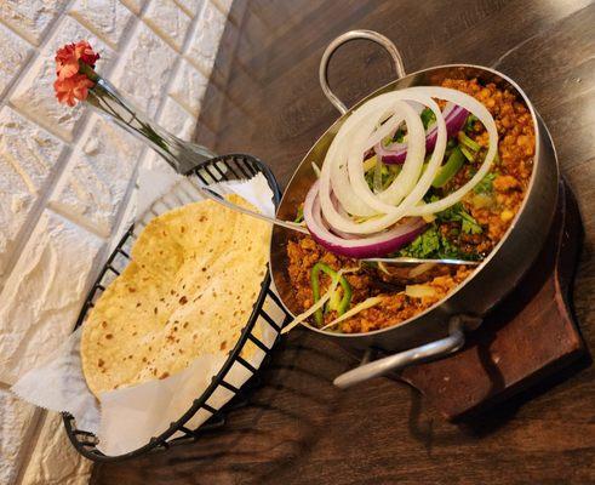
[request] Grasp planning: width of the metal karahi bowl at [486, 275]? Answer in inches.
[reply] around 5 inches
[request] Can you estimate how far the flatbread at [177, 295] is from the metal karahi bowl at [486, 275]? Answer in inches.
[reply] around 11 inches
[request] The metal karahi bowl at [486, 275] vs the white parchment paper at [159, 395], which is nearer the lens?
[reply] the metal karahi bowl
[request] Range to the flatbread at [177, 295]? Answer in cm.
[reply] around 54 centimeters
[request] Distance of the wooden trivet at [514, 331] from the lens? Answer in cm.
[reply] around 34 centimeters
